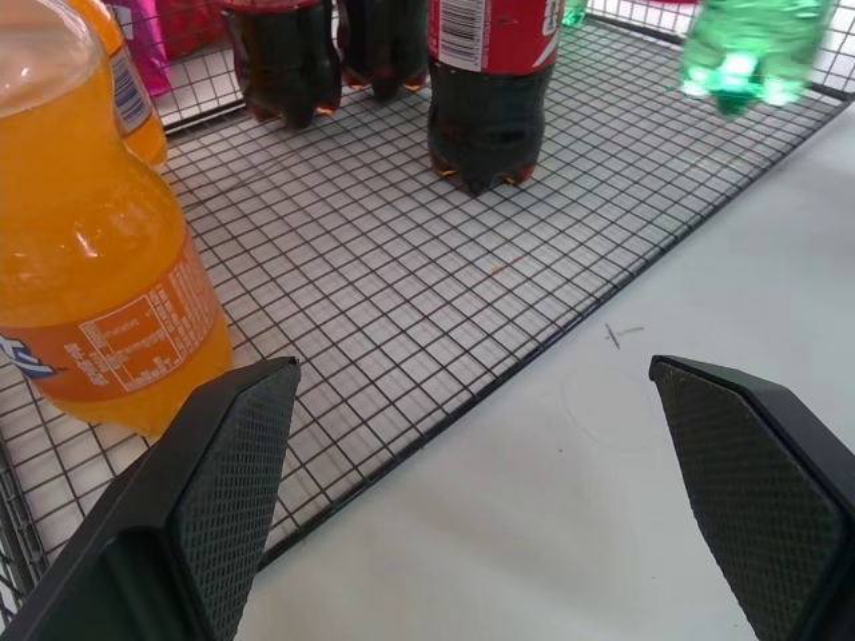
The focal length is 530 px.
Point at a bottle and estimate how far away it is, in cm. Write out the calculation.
Location: (286, 56)
Edge pixels: (235, 68), (337, 53)
Span in pixels = sqrt((337 - 235)^2 + (68 - 53)^2) = 103 px
Real span ≈ 5.9 cm
Depth = focal length * real span / span in pixels = 530 * 5.9 / 103 = 30.4 cm
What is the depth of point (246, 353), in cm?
22.2
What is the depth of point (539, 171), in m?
0.304
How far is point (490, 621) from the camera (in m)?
0.152
